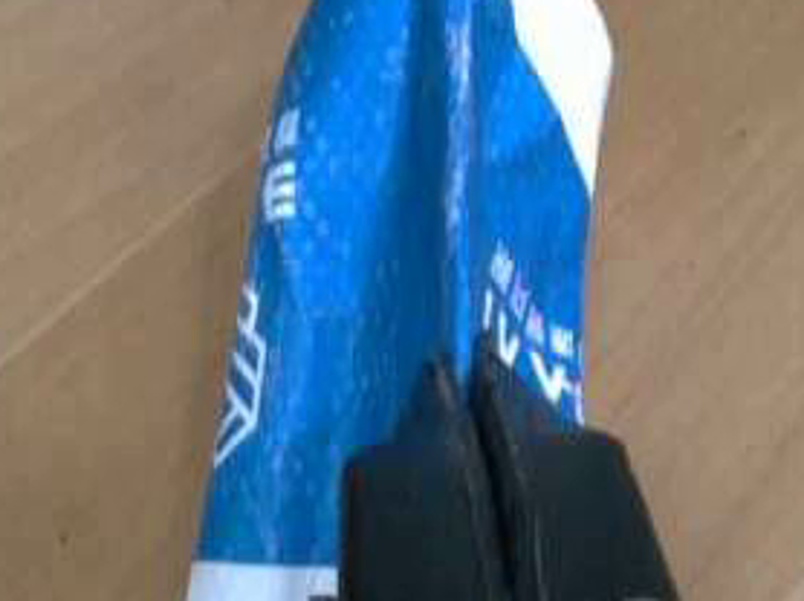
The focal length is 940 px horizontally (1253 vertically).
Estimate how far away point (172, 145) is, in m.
0.238
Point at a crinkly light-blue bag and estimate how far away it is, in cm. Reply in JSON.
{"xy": [443, 93], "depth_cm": 15.5}
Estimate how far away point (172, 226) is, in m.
0.226
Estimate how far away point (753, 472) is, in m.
0.173
